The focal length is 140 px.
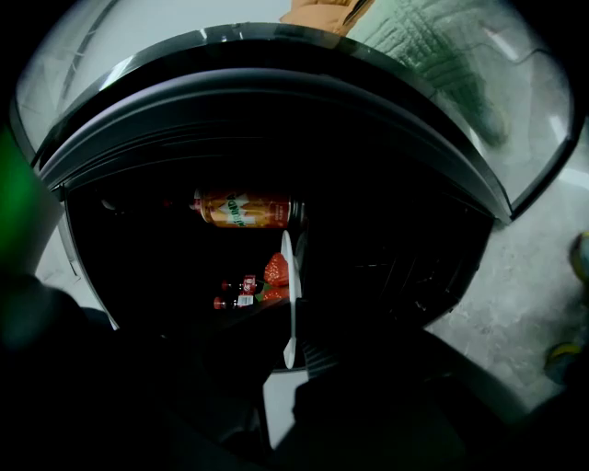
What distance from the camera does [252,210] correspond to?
0.154 m

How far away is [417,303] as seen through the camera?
315 millimetres

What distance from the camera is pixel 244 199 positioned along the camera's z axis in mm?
149

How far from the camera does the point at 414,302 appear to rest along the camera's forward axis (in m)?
0.319

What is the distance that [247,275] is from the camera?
339mm

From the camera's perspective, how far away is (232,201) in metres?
0.147

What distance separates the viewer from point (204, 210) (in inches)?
5.80

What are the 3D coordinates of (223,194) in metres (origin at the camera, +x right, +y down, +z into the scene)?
(-0.083, -0.044, 0.146)

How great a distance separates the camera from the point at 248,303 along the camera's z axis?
263 millimetres

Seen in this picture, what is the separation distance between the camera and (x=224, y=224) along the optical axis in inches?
6.31
